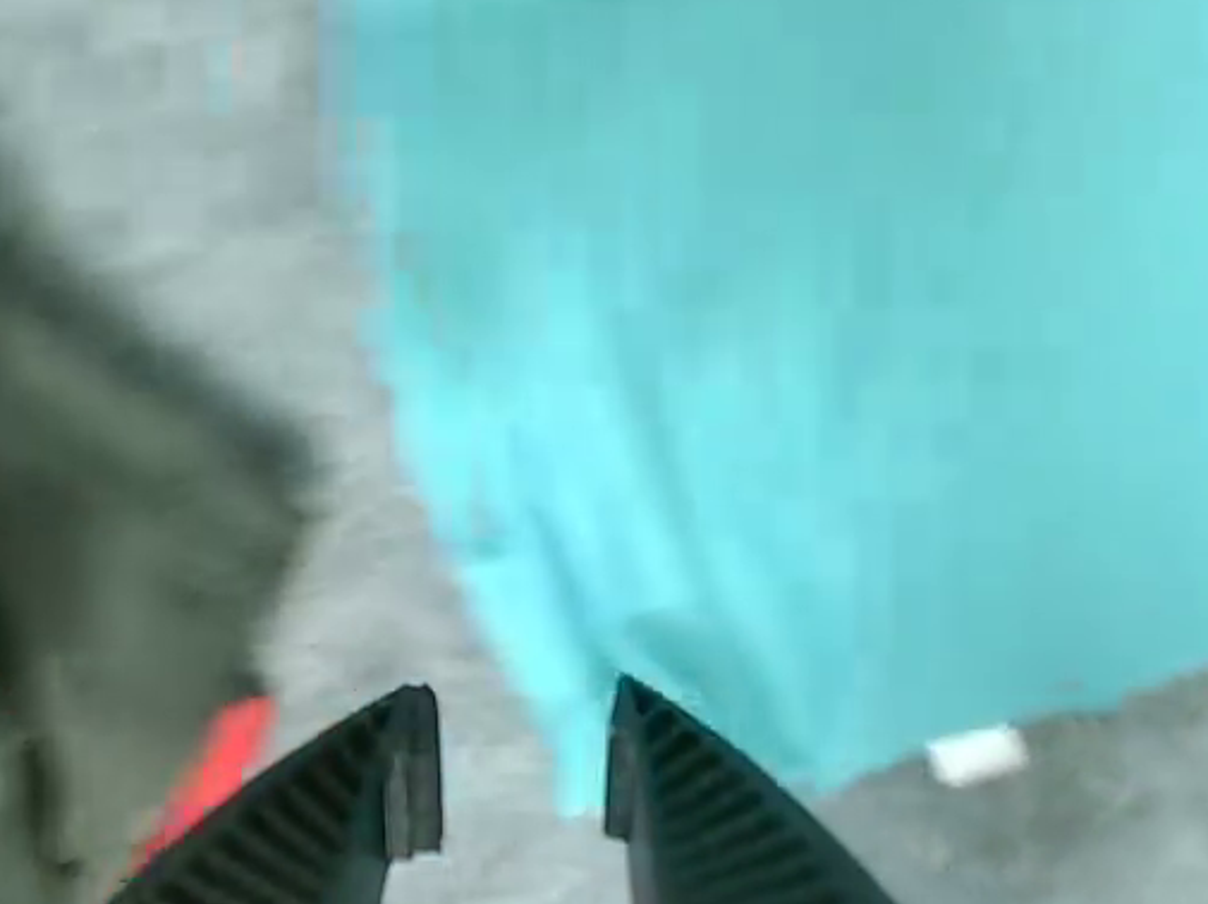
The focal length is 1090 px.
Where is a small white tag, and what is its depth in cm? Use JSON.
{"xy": [969, 759], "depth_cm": 20.7}
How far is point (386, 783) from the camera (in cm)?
11.5
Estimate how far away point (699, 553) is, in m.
0.178
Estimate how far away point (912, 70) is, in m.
0.138
